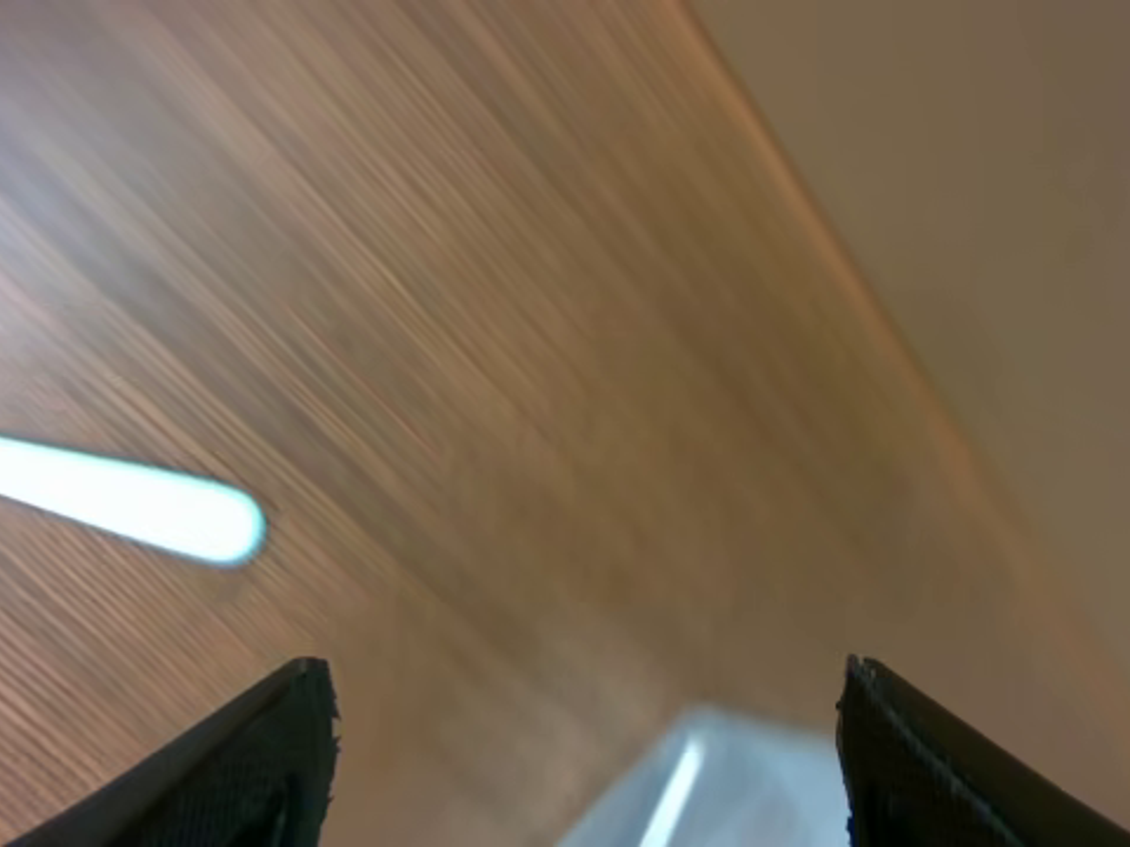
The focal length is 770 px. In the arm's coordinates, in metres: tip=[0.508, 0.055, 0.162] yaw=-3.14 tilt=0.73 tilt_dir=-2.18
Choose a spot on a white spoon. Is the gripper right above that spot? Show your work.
White spoon: pixel (191, 516)
Spot straight below the gripper: (343, 585)
Error right in the image ≈ -0.045 m
Error up in the image ≈ 0.022 m
Image right, in the arm's axes = (cos(yaw), sin(yaw)) = (cos(-3.14), sin(-3.14)) = (-1.000, -0.002)
Image up, in the arm's axes = (-sin(yaw), cos(yaw)) = (0.002, -1.000)
Move = error right · image right + error up · image up = -0.045 · (-1.000, -0.002) + 0.022 · (0.002, -1.000) = (0.045, -0.022) m
Target = tip + move = (0.508, 0.055) + (0.045, -0.022) = (0.553, 0.033) m
Length of the move = √(0.045² + (-0.022)²) = 0.050 m
Lined up (within 0.02 m)? 0.050 ≥ 0.02, so no
